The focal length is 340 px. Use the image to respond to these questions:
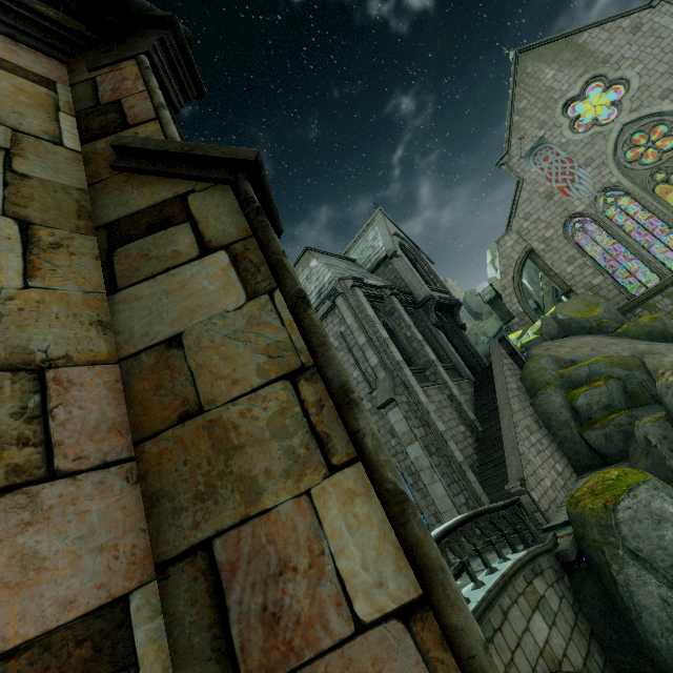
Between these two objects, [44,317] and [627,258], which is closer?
[44,317]

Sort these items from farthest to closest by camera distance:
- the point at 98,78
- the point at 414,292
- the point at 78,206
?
1. the point at 414,292
2. the point at 98,78
3. the point at 78,206

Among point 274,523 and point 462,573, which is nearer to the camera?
point 274,523

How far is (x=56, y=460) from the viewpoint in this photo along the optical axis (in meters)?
1.24

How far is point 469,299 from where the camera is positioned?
61.5 m

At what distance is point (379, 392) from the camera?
1459cm

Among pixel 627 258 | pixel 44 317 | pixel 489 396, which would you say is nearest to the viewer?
pixel 44 317

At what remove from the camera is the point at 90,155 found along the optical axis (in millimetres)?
2338

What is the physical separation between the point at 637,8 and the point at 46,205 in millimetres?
34471

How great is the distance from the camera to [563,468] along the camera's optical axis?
44.7 ft

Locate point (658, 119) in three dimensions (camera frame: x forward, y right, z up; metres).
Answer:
(20.58, 19.71, 13.28)

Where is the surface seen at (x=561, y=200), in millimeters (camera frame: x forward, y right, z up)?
(24016, 16023, 9719)

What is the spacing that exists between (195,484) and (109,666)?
534 millimetres

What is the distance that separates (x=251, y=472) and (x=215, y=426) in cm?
26

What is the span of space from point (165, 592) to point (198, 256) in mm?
1511

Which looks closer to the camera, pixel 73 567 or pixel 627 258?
pixel 73 567

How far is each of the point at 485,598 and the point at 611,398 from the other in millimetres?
11755

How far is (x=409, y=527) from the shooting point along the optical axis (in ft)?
3.83

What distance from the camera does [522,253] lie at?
25.6 metres

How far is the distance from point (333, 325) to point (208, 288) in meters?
16.1

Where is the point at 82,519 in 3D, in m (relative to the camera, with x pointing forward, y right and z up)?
(1.18, -0.89, -0.65)

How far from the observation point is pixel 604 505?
8094 millimetres

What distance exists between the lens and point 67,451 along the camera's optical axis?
128 cm
